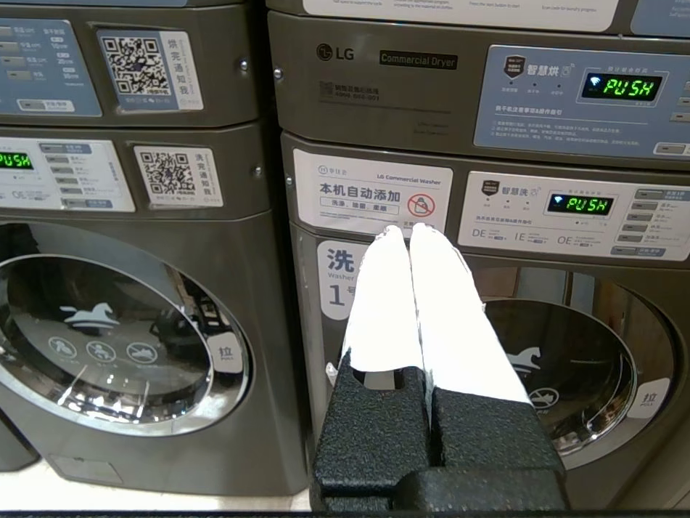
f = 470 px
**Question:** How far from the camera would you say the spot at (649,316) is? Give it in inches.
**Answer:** The camera is 26.1 in from the spot at (649,316).

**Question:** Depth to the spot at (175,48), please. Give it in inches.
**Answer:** About 20.9 in.

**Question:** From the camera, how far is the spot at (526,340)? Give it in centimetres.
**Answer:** Somewhere near 72.7 cm.

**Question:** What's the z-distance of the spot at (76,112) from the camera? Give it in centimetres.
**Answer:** About 58.5 cm.

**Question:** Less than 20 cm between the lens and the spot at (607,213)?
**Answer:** Nope

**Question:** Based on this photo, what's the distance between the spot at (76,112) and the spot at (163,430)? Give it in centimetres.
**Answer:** 70.6 cm

